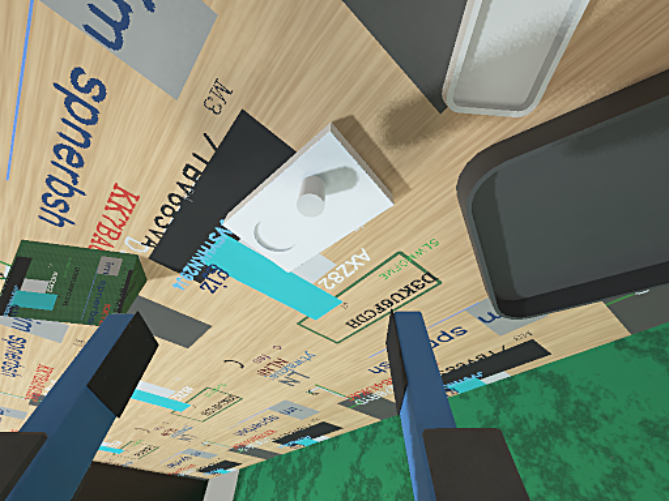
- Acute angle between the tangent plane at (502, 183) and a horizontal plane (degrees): 0
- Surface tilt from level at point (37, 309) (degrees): 57
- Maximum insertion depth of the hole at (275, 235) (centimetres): 0.3
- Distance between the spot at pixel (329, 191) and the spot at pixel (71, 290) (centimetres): 24.8
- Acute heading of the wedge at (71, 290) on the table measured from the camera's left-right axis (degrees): 9
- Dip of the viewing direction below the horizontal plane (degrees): 48
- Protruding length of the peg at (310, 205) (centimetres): 2.3
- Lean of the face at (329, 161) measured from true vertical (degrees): 90
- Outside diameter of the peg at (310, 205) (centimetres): 1.8
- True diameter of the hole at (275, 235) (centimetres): 3.5
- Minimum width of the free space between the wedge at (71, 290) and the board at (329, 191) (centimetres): 10.7
